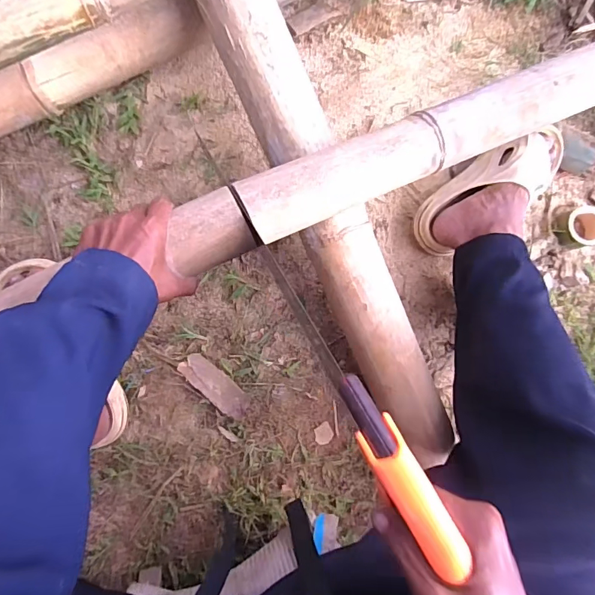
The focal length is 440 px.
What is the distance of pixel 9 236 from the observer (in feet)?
2.03

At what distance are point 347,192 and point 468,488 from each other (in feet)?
1.11

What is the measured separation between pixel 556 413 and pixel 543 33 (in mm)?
669

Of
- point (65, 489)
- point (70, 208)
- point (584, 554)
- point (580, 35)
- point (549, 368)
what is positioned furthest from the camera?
point (580, 35)

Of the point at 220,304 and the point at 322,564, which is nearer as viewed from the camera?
the point at 322,564

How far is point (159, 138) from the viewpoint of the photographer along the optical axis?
0.65 meters

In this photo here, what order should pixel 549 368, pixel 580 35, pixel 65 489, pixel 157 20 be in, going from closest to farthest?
1. pixel 65 489
2. pixel 549 368
3. pixel 157 20
4. pixel 580 35

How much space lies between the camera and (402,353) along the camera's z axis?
1.894ft

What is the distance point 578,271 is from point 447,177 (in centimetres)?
27.7

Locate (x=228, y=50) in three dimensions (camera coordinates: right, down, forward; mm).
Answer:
(-81, -293, 519)

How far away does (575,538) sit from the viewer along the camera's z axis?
391 mm

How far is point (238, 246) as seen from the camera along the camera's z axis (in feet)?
1.51

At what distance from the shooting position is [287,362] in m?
0.66

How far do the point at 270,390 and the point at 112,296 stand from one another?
0.33 meters

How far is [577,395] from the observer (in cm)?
47.2

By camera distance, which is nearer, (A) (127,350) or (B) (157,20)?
(A) (127,350)

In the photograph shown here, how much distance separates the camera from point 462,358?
1.893ft

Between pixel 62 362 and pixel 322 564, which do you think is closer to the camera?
pixel 62 362

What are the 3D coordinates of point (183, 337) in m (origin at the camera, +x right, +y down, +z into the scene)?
(-0.168, 0.059, 0.651)

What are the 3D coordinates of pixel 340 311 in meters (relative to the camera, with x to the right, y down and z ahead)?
(0.058, 0.018, 0.592)

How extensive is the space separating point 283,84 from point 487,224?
0.32m

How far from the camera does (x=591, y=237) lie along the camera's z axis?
2.340 feet

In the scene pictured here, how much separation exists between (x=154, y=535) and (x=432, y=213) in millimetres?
613
